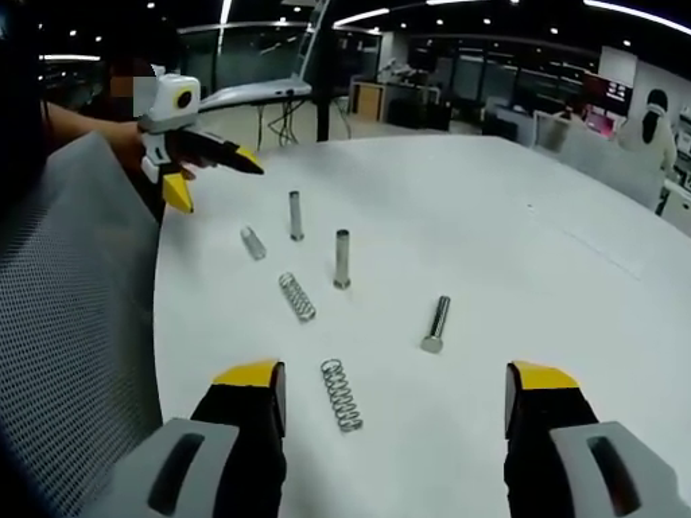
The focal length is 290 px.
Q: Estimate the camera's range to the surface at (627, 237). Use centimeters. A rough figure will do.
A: 38 centimeters or so.
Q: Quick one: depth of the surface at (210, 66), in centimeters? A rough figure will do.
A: Maybe 365 centimeters.
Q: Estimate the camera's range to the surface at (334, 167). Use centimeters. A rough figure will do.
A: The camera is 56 centimeters from the surface at (334, 167).
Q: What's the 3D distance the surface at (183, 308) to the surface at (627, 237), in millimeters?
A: I'd say 760 millimeters.
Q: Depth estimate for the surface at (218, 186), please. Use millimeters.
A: That's 479 millimeters.
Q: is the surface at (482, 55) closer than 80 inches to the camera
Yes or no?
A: no
